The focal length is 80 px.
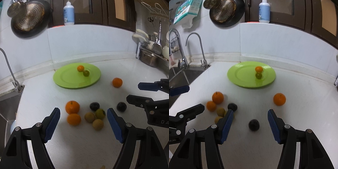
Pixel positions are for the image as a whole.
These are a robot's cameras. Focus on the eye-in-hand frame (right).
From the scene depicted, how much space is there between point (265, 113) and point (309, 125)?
0.151 meters

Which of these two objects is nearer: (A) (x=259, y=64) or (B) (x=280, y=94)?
(B) (x=280, y=94)

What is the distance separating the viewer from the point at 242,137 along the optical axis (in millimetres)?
163

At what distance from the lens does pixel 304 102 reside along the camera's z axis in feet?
0.837

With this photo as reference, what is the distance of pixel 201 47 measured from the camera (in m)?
0.367

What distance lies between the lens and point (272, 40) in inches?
14.49

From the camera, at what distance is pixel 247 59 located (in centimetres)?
45.7

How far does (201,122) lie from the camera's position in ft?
0.587

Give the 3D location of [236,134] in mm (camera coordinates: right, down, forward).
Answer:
(-41, 123, 168)

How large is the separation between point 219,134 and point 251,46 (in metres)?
0.440

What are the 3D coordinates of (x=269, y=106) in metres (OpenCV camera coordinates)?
(0.051, 0.067, 0.242)

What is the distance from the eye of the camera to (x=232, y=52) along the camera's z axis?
0.460 m

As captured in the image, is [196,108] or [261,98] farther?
[261,98]

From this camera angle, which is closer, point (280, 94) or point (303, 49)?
point (280, 94)

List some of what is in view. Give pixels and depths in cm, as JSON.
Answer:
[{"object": "dark plum", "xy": [253, 124], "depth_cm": 17.0}, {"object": "green plate", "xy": [243, 80], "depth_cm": 32.8}, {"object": "lone orange", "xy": [279, 99], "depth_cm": 22.9}]

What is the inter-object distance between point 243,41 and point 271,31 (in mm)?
162

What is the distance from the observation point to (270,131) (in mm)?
179

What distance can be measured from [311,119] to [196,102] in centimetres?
40.6
